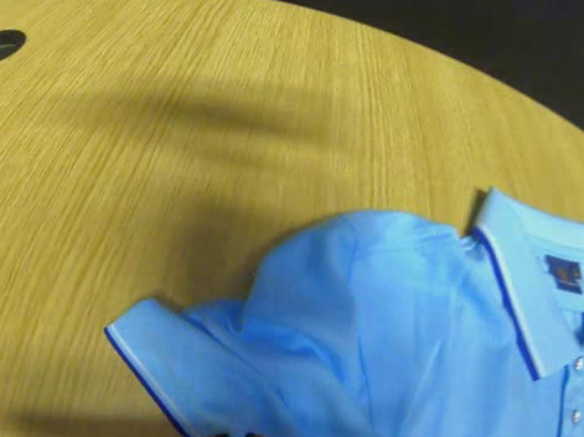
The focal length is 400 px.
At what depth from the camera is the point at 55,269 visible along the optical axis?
0.14 meters

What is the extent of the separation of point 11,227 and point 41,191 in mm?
25

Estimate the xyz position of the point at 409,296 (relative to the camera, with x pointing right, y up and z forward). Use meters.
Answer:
(0.058, -0.041, 0.183)

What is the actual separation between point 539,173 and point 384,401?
241mm

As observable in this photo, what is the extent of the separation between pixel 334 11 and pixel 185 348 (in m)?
0.32

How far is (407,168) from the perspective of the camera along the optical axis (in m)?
0.23

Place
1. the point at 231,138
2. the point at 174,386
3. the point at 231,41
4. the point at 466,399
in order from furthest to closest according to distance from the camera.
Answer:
the point at 231,41 > the point at 231,138 > the point at 466,399 > the point at 174,386

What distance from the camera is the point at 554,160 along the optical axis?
29.6 centimetres

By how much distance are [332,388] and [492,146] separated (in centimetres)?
23.3

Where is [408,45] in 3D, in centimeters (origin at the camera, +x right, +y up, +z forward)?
(10.6, 17.6, 31.1)

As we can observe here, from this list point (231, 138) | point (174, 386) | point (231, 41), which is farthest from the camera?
point (231, 41)

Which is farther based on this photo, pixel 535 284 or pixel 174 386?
pixel 535 284

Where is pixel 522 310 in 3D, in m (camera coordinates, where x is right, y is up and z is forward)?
(0.135, -0.053, 0.195)

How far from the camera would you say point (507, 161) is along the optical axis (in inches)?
10.51

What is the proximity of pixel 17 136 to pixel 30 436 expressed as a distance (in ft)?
0.56

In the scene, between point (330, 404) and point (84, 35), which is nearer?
point (330, 404)

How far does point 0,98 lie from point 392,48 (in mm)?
290

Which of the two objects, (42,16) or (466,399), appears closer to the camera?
(466,399)

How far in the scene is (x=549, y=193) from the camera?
0.27 m

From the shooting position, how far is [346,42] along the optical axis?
0.933 feet

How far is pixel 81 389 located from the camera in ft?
0.41

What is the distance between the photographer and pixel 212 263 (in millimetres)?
167

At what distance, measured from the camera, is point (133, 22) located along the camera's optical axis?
240mm
